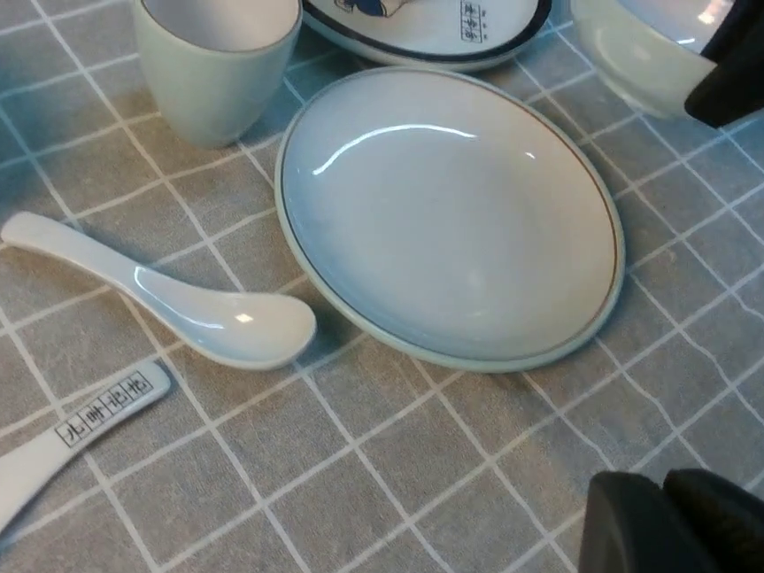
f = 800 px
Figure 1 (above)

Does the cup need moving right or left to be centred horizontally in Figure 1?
right
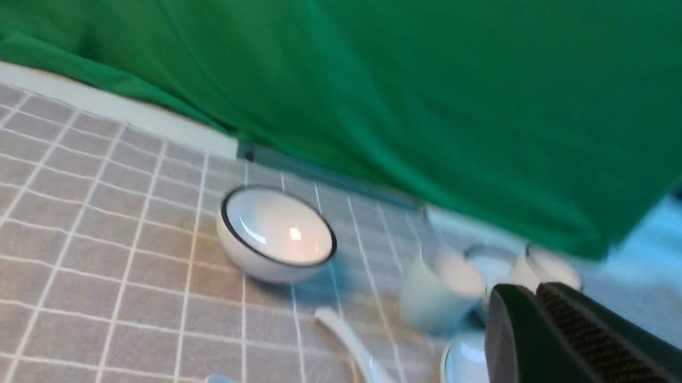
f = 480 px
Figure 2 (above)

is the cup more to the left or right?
right
